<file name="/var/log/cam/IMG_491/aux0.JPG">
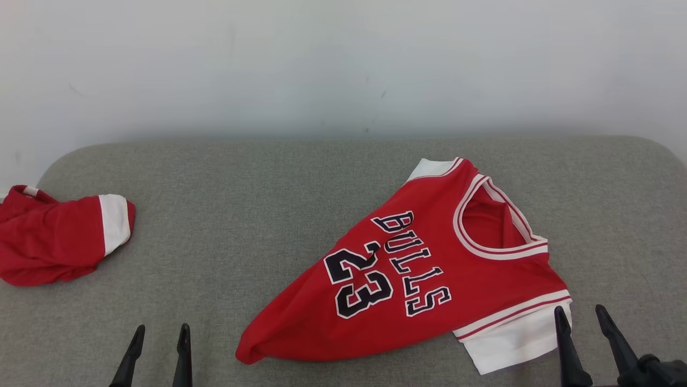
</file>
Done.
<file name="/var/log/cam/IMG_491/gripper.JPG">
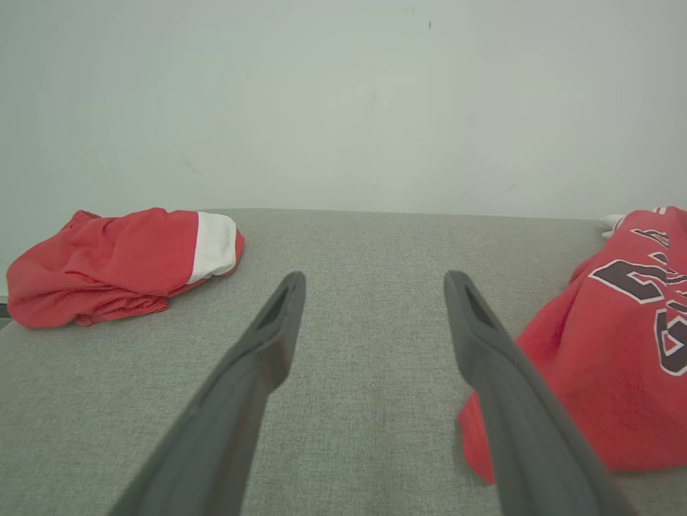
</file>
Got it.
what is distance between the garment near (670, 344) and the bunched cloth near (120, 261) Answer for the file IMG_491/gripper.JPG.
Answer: 414mm
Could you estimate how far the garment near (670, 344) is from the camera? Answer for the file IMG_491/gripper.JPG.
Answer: 224mm
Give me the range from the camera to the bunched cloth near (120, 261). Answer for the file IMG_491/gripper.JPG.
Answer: 279mm
